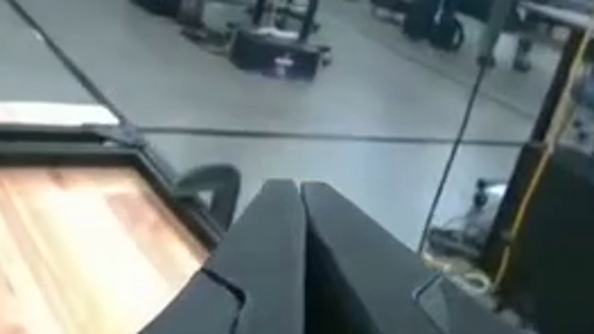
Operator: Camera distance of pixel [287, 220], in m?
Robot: That's 0.09 m.
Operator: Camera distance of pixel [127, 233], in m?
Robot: That's 0.71 m.
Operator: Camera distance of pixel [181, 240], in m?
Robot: That's 0.74 m.
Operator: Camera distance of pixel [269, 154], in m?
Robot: That's 3.37 m.
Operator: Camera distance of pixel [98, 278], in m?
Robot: That's 0.63 m.
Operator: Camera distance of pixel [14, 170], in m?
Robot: That's 0.76 m.
